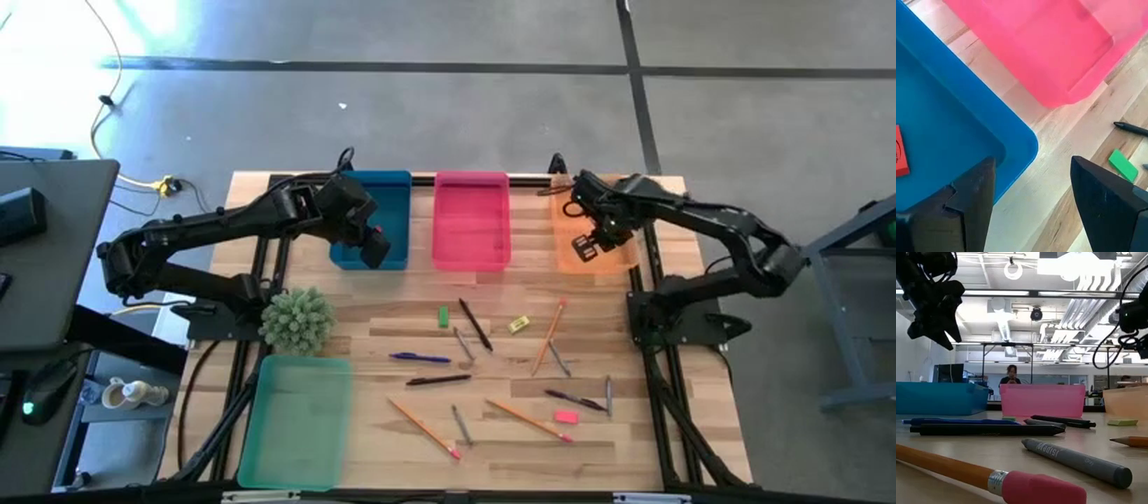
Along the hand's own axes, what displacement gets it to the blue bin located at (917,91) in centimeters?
left 11.9, up 0.9, forward 14.9
